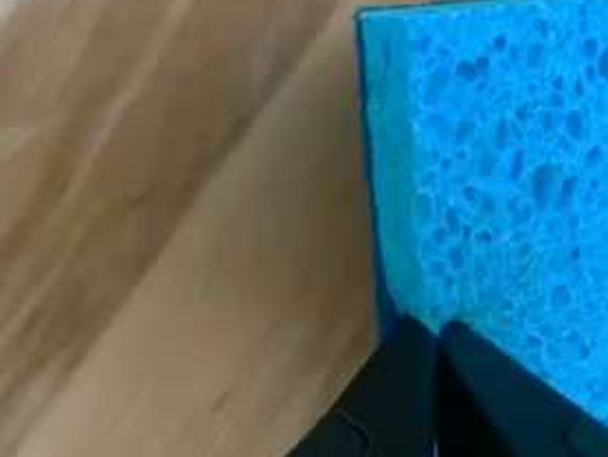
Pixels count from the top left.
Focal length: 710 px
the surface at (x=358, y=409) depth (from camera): 7.4cm
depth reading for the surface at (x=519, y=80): 9.5cm
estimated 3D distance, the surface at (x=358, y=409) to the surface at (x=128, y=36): 6.2cm
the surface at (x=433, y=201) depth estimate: 9.6cm
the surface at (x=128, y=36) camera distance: 10.2cm
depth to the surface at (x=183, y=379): 11.6cm
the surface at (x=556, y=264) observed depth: 10.3cm
